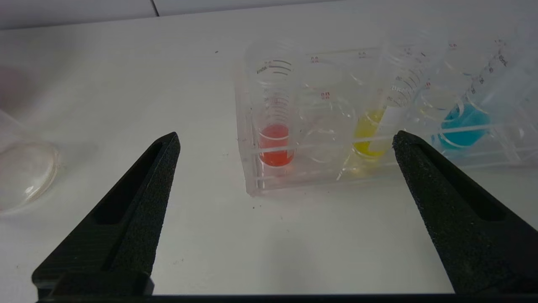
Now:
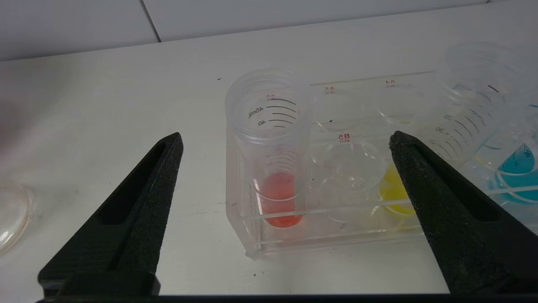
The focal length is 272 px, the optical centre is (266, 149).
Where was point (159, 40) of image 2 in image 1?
[157, 14]
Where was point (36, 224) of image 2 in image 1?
[63, 173]
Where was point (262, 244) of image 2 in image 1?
[259, 180]
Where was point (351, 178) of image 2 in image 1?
[331, 132]
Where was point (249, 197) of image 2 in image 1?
[247, 148]
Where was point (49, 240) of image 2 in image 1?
[77, 186]
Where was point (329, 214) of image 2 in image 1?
[313, 160]
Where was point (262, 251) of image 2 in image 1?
[259, 189]
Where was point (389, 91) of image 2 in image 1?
[365, 62]
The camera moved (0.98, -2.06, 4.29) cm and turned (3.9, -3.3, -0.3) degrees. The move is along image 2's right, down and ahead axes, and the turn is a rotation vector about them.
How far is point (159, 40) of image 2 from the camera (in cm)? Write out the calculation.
Same point in image 1: (157, 14)
Lens distortion: small
Corrected for the turn = (157, 14) rotated by (-3.9, 3.3, 0.3) degrees = (178, 38)
Parallax in x = 178 - 159 = 19 px
Pixels from centre = 178 - 266 = -88 px
Depth = (focal length * move right - pixels from centre * move ahead) / parallax = (272 * 0.98 - (-88) * 4.29) / 19 = (266.56 - (-377.52)) / 19 = 644.08 / 19 = 33.9 cm
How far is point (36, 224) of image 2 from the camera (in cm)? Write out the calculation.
Same point in image 1: (63, 173)
Lens distortion: small
Corrected for the turn = (63, 173) rotated by (-3.9, 3.3, 0.3) degrees = (85, 189)
Parallax in x = 85 - 36 = 49 px
Pixels from centre = 85 - 266 = -181 px
Depth = (focal length * move right - pixels from centre * move ahead) / parallax = (272 * 0.98 - (-181) * 4.29) / 49 = (266.56 - (-776.49)) / 49 = 1043.05 / 49 = 21.3 cm
